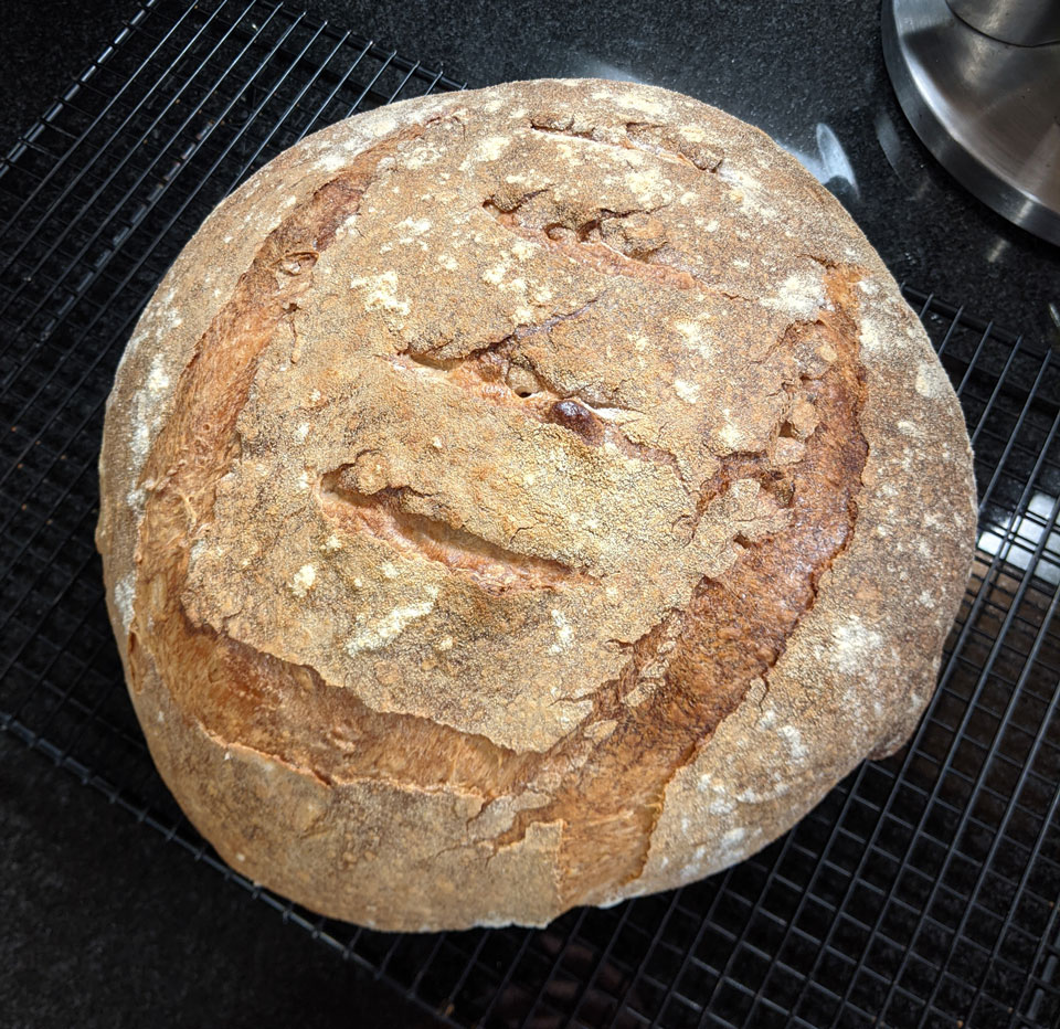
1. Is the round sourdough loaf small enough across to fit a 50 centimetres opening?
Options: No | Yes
Yes
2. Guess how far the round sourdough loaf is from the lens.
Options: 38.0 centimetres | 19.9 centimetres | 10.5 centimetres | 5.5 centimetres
38.0 centimetres
